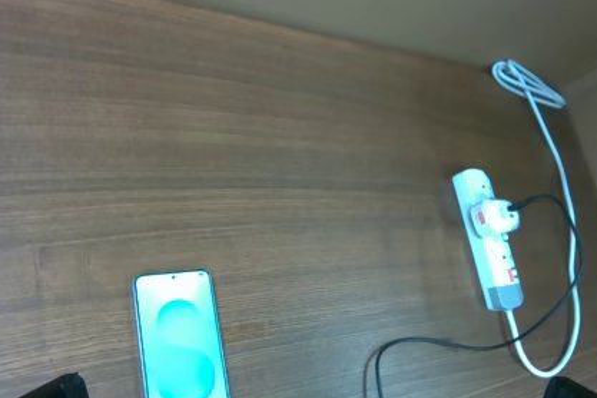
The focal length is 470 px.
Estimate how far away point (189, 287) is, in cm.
42.7
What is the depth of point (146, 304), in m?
0.404
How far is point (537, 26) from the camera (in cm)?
73.3
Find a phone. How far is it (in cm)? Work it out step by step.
Location: (182, 355)
Edges: (142, 362), (222, 351)
Size in the image = √((222 - 142)² + (362 - 351)²) = 81 px
True size ≈ 6.8 cm
Distance from the camera = focal length · true size / size in the image = 470 · 6.8 / 81 = 39.5 cm
